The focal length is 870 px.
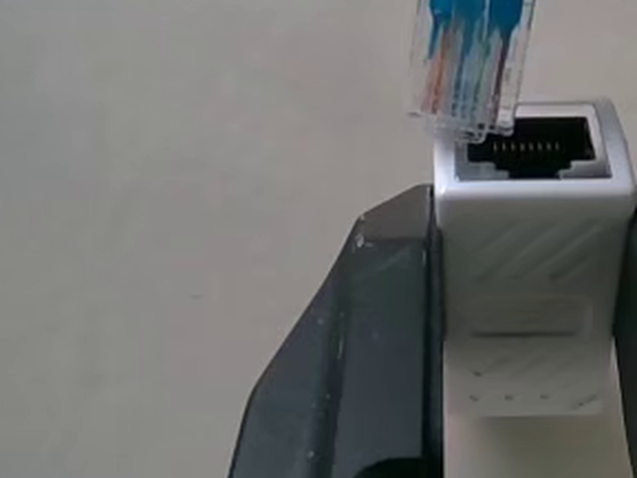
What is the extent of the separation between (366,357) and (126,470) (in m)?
0.053

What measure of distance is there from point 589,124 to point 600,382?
3.1 cm

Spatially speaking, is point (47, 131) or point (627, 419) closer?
point (627, 419)

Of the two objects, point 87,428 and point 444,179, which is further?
point 87,428

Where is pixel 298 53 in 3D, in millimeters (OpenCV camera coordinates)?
(-3, -28, 132)

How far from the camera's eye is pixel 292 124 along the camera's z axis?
0.421 ft

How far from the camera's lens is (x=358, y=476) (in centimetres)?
6.2

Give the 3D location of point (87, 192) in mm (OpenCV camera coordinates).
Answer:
(-31, -6, 123)

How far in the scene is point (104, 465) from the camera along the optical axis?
11.1cm

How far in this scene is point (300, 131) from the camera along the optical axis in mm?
128

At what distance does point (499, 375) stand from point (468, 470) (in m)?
0.015

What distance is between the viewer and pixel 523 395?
10.2cm

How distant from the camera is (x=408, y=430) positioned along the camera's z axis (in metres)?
0.063

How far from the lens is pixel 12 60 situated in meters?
0.128

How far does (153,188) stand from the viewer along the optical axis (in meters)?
0.124

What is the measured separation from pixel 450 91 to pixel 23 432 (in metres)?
0.070

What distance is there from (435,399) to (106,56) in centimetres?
8.5

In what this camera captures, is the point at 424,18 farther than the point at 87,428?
No

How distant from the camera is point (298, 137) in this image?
12.7 cm

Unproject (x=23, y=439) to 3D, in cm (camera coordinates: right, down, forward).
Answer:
(-3.5, 2.4, 11.2)
